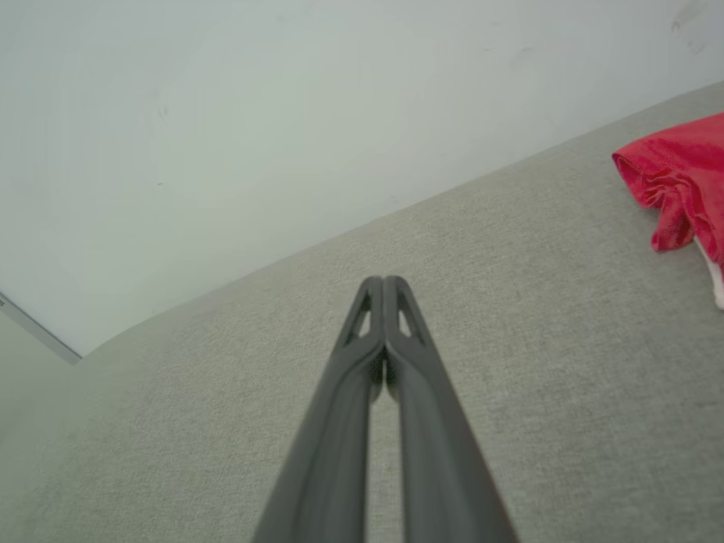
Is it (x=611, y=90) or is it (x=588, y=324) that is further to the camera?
(x=611, y=90)

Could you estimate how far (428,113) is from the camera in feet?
1.930

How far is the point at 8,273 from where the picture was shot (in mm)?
937

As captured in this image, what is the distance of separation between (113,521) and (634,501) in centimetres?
34.1

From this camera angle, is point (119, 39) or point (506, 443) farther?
point (119, 39)

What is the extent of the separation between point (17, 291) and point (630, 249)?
1277 mm

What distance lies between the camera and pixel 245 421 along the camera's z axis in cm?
29.2

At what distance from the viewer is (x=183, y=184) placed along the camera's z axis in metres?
0.722

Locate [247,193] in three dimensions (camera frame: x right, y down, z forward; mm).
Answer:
(-211, -146, 712)

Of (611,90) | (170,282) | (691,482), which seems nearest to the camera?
(691,482)

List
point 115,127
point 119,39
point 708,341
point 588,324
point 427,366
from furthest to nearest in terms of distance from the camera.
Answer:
point 115,127 → point 119,39 → point 588,324 → point 708,341 → point 427,366

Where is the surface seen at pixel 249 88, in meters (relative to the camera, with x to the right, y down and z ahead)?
(-0.179, -0.292, 0.606)

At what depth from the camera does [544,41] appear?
509 millimetres

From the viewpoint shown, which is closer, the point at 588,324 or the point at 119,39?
the point at 588,324

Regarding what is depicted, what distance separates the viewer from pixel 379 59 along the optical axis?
55.5cm

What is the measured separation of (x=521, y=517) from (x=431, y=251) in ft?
0.725

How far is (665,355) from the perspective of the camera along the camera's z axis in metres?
0.175

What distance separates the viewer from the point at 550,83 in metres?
0.538

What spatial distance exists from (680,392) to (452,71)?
20.61 inches

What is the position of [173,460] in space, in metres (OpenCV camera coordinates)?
(-0.147, 0.147, 0.301)

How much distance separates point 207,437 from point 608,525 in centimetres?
26.9

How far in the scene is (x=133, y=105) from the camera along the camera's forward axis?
2.131 feet

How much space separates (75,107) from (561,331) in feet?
2.724
